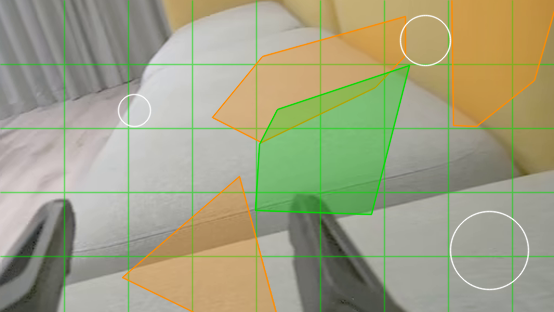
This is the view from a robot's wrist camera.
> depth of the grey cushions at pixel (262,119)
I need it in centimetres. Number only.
77.4
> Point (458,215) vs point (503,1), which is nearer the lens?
point (458,215)
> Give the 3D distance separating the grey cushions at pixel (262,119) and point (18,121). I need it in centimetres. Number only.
308.0
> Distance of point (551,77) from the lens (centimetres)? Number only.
58.3
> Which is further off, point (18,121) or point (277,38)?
point (18,121)
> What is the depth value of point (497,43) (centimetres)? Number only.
65.3
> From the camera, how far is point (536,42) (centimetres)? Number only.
58.5
